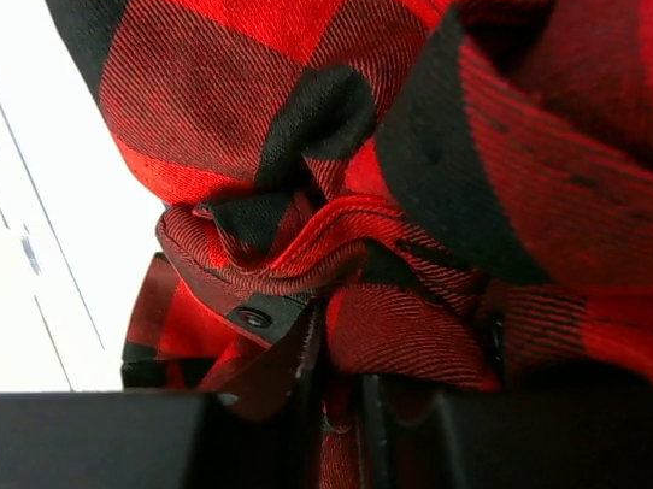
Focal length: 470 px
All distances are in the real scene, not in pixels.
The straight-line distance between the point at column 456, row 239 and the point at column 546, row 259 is 1.5 cm.
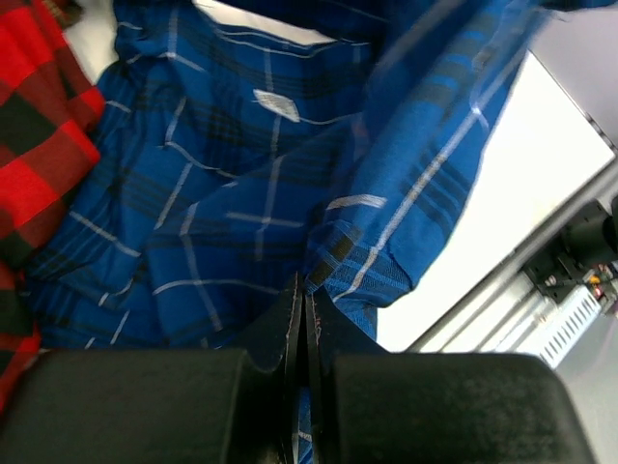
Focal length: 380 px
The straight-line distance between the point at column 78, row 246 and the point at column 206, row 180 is 13.5 cm.
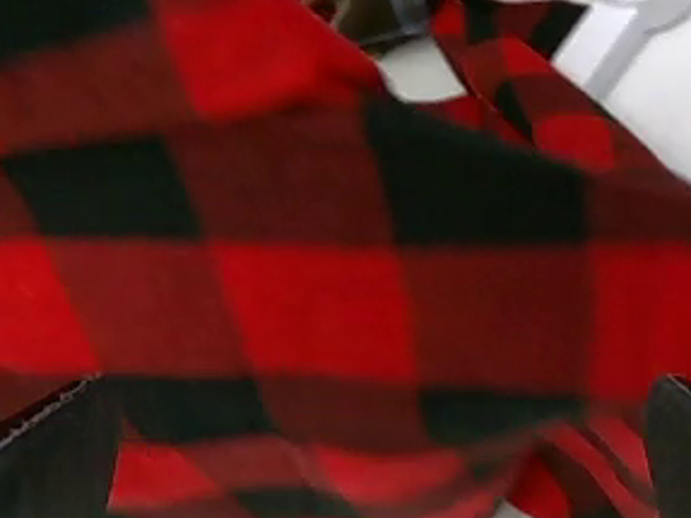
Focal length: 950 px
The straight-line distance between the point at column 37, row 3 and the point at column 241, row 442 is 12.7 cm.
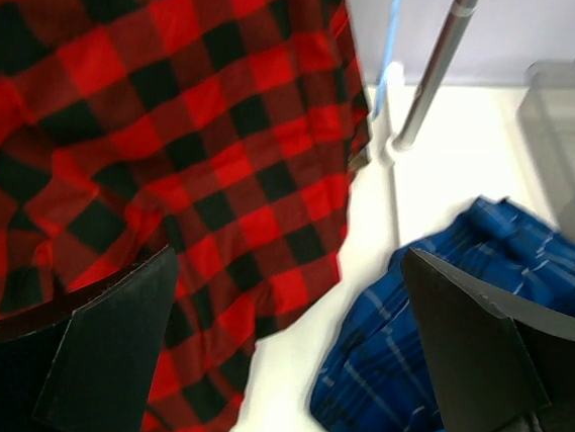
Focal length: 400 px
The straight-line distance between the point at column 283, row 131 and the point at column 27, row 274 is 28.0 cm.
